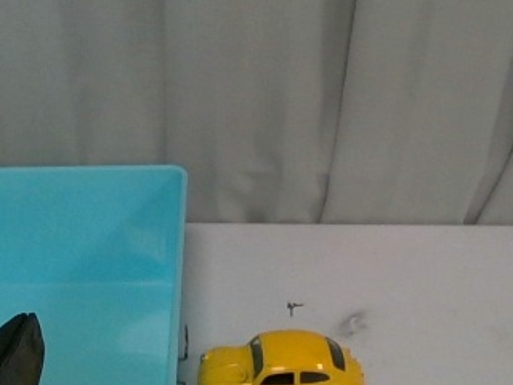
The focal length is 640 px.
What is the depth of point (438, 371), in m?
0.436
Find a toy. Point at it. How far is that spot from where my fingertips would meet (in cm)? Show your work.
Where the fingertips would meet: at (287, 319), depth ≈ 10.2 cm
Toy: at (290, 371), depth ≈ 38.5 cm
Ahead = object depth - fingertip depth = 38.5 - 10.2 = 28.3 cm
Right of the fingertips ≈ 2.7 cm
Down from the fingertips ≈ 9.1 cm
Total distance = √(ahead² + right² + down²) = √(28.3² + 2.7² + 9.1²) = 29.8 cm
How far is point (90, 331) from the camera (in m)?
0.456
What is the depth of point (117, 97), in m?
0.487
